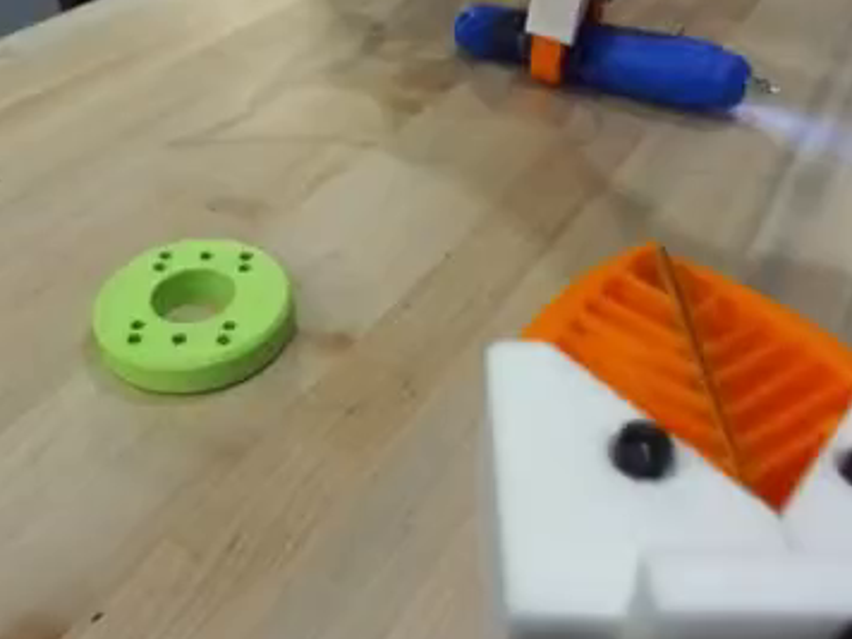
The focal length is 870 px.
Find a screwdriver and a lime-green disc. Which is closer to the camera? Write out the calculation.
Screwdriver: at (671, 70), depth ≈ 57.5 cm
Lime-green disc: at (192, 307), depth ≈ 41.7 cm
Comparison: 41.7 < 57.5
Answer: lime-green disc
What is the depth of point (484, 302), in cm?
43.3
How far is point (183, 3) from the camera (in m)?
0.711
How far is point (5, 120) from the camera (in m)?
0.558
